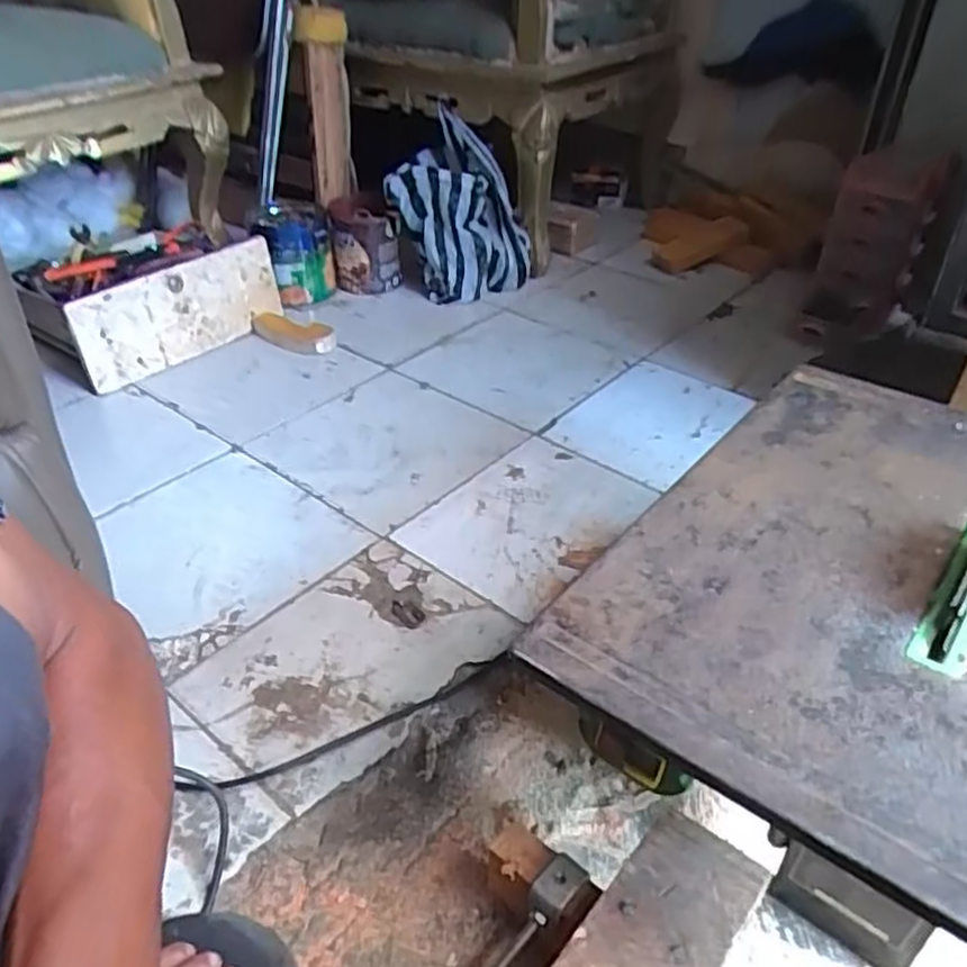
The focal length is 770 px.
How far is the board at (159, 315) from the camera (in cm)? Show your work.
Opposite edges: (76, 351), (275, 279)
Physical size ≈ 33.8 cm
Size in the image = √((275 − 76)² + (351 − 279)²) = 212 px
Distance = focal length × physical size / size in the image = 770 × 33.8 / 212 = 122.8 cm
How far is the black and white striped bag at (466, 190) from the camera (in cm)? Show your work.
Opposite edges: (439, 102), (519, 287)
Physical size ≈ 36.7 cm
Size in the image = √((519 − 439)² + (287 − 102)²) = 202 px
Distance = focal length × physical size / size in the image = 770 × 36.7 / 202 = 139.9 cm
